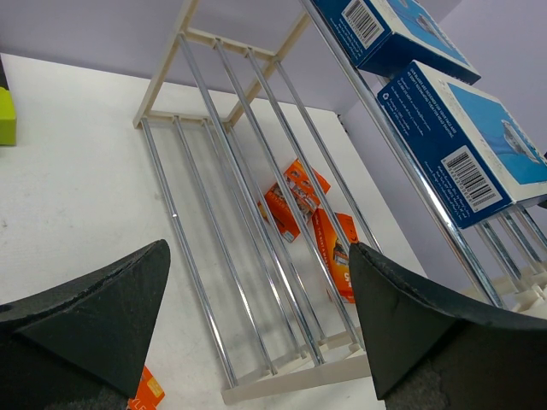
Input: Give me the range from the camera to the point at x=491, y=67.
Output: 76.3 cm.
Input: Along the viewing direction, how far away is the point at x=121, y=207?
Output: 47.5 cm.
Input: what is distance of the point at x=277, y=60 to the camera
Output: 54.5 cm.
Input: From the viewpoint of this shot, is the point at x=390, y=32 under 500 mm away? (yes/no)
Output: Yes.
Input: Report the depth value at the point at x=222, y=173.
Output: 61.9 cm.
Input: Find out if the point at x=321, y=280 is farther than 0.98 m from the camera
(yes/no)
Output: No.
